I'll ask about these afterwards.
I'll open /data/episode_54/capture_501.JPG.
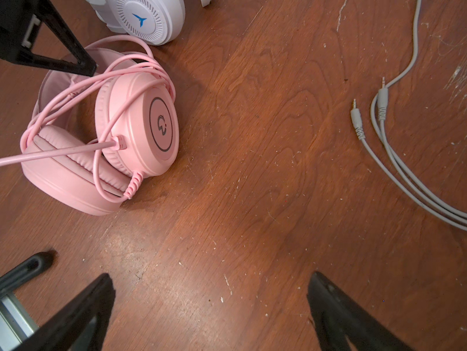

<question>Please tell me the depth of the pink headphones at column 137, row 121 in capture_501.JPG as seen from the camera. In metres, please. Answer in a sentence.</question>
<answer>The pink headphones at column 137, row 121 in capture_501.JPG sits about 0.156 metres away.</answer>
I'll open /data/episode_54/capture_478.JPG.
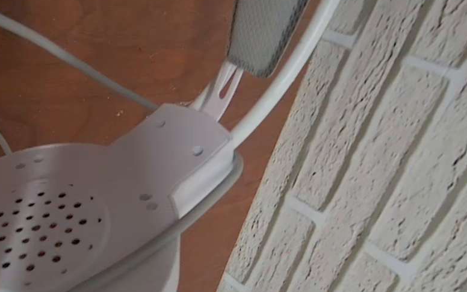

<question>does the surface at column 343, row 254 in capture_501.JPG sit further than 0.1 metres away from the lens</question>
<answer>Yes.</answer>
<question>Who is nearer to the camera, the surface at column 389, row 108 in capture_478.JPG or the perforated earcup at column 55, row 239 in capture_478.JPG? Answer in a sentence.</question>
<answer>The perforated earcup at column 55, row 239 in capture_478.JPG is nearer the lens.</answer>
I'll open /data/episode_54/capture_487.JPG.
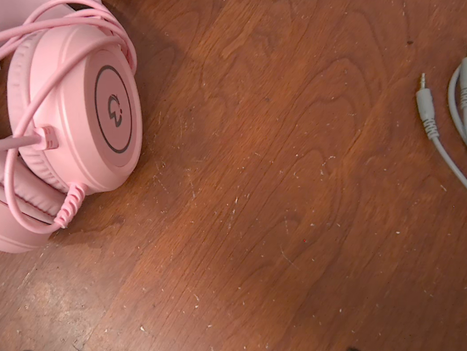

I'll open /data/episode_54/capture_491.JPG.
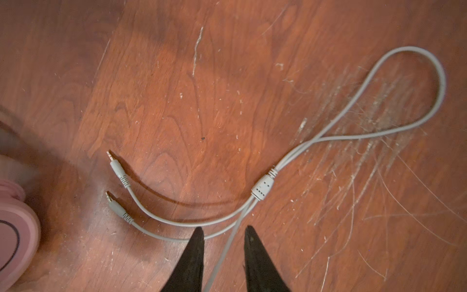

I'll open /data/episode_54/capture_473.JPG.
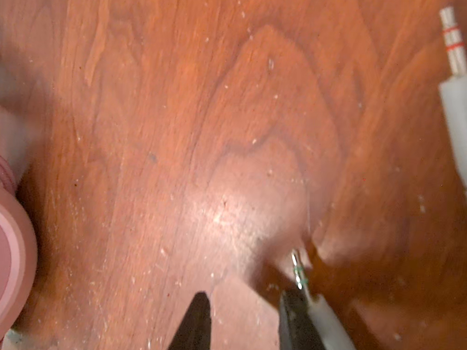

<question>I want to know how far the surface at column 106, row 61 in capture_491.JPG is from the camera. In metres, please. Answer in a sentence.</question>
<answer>I'd estimate 0.195 metres.</answer>
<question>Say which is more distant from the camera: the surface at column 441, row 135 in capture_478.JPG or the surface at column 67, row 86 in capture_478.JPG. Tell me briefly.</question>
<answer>Looks like the surface at column 441, row 135 in capture_478.JPG.</answer>
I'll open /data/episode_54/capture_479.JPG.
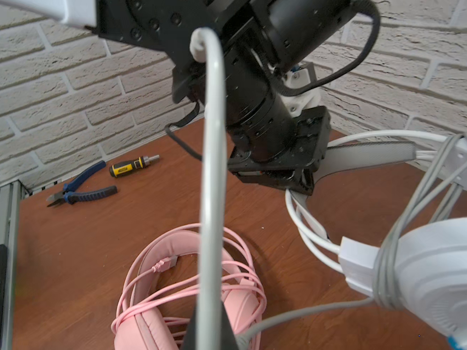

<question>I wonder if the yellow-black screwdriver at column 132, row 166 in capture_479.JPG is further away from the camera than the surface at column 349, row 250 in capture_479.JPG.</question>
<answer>Yes.</answer>
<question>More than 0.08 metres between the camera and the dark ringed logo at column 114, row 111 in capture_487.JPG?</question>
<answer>Yes.</answer>
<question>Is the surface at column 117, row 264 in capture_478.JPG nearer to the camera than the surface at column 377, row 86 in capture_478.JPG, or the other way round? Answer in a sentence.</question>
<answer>It looks like the surface at column 117, row 264 in capture_478.JPG is nearer.</answer>
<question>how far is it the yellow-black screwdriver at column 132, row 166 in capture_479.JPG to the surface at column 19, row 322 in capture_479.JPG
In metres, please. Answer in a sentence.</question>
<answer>I get 0.319 metres.</answer>
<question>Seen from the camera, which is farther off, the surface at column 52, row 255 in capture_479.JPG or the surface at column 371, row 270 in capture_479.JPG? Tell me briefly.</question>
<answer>Farther: the surface at column 52, row 255 in capture_479.JPG</answer>
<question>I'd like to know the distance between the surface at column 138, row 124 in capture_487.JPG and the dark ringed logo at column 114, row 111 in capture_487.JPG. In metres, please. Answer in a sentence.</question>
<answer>The distance is about 0.038 metres.</answer>
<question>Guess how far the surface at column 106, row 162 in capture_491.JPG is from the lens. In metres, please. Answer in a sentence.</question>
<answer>It's 0.200 metres away.</answer>
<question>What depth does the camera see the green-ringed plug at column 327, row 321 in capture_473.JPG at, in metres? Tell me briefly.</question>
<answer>Estimated at 0.091 metres.</answer>
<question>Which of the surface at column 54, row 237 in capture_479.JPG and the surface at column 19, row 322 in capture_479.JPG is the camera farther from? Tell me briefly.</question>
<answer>Looks like the surface at column 54, row 237 in capture_479.JPG.</answer>
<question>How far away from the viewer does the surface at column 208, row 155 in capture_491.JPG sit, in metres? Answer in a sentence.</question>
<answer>It's 0.193 metres away.</answer>
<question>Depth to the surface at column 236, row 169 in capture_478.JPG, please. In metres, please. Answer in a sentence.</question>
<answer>The depth is 0.167 metres.</answer>
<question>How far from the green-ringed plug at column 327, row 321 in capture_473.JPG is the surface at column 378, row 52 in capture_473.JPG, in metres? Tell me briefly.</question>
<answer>approx 0.069 metres</answer>
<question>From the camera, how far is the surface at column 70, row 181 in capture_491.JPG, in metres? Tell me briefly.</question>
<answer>Roughly 0.203 metres from the viewpoint.</answer>
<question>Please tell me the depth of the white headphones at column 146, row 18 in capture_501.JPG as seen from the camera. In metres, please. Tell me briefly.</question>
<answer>About 0.228 metres.</answer>
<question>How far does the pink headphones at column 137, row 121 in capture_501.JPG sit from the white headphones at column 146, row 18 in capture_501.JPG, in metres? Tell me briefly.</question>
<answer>Around 0.160 metres, point to point.</answer>
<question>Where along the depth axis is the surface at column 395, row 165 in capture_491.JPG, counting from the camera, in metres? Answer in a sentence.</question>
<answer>The camera is 0.181 metres from the surface at column 395, row 165 in capture_491.JPG.</answer>
